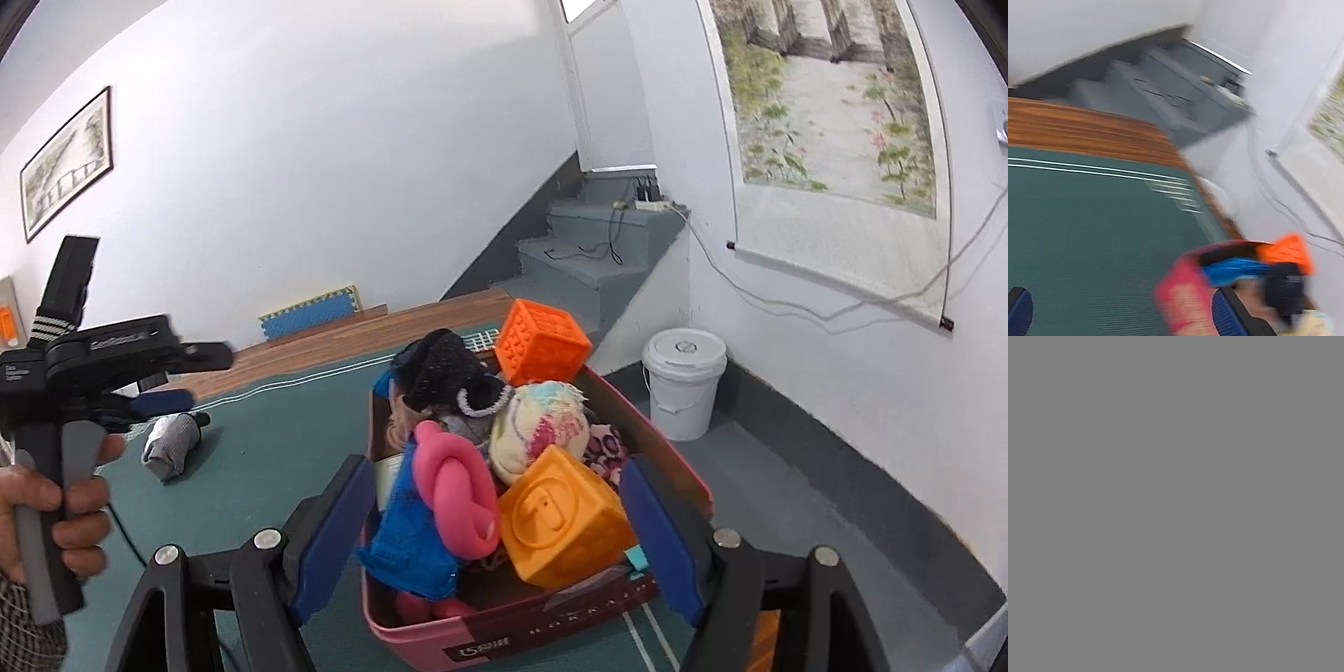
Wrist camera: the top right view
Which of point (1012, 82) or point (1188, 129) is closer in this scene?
point (1188, 129)

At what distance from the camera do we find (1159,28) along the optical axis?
1.93 meters

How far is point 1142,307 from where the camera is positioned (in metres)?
0.26

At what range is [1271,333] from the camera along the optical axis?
0.249ft

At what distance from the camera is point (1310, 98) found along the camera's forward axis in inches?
48.74

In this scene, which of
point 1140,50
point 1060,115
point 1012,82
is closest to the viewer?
point 1060,115

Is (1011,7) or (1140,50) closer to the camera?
(1011,7)

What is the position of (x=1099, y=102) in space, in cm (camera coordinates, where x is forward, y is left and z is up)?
(167.1, 45.6, 41.5)

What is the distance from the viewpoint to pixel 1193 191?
505 mm

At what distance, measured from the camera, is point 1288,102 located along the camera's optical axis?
4.370 ft

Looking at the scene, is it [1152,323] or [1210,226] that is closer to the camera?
[1152,323]

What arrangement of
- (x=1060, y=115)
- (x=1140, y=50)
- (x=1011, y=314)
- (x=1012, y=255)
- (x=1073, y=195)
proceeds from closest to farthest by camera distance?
1. (x=1011, y=314)
2. (x=1012, y=255)
3. (x=1073, y=195)
4. (x=1060, y=115)
5. (x=1140, y=50)

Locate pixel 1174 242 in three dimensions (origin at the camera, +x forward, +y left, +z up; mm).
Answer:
(365, 0, -99)

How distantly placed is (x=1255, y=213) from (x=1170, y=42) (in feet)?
4.67

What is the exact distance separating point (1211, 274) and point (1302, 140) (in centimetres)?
118.9

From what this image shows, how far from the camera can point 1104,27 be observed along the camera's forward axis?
1.72 meters

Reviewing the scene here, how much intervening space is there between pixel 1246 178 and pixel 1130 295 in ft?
4.30

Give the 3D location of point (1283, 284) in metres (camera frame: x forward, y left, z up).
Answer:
(0.220, -0.098, -0.096)

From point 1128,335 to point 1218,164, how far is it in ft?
4.85

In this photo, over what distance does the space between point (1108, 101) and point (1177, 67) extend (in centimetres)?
50.3

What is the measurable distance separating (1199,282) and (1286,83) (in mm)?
1362

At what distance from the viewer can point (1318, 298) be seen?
1079mm

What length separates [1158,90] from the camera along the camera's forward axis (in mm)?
1743
